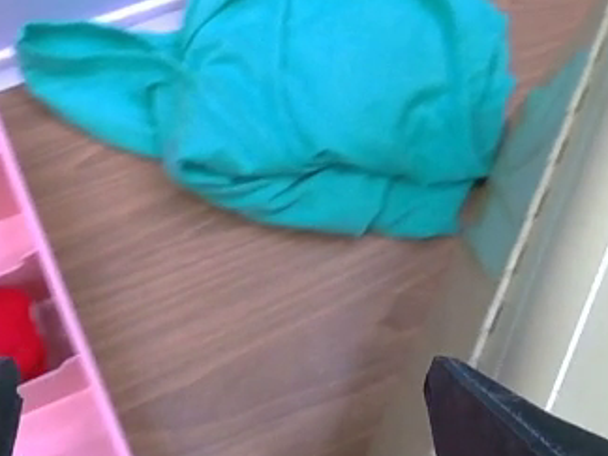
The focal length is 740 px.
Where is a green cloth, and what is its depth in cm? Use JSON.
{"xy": [327, 91], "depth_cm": 42.9}
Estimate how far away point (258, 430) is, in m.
0.425
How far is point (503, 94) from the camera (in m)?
0.469
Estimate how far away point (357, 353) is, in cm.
43.8
